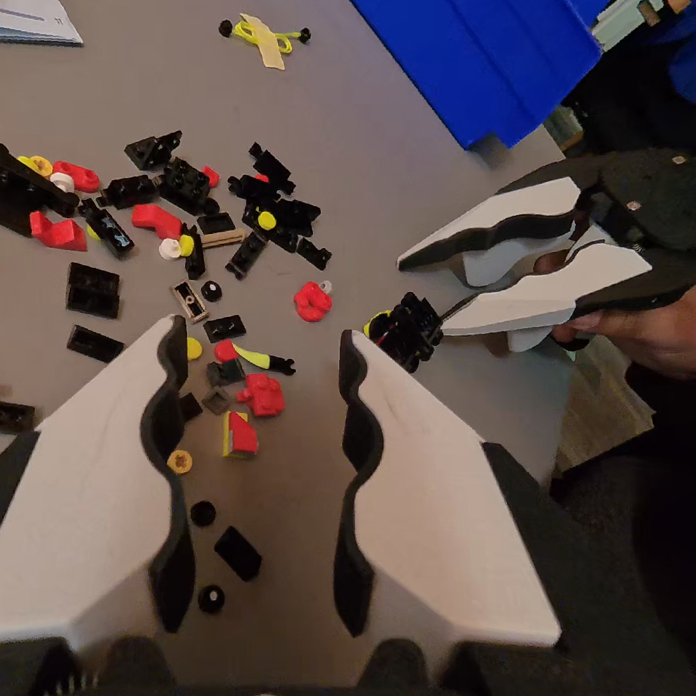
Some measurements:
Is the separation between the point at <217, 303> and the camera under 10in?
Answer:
Yes
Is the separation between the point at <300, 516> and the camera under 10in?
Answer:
Yes
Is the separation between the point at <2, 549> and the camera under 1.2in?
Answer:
No
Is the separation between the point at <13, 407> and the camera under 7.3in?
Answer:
Yes
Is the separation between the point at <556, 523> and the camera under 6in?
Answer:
Yes
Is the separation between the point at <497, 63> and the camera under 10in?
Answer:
No
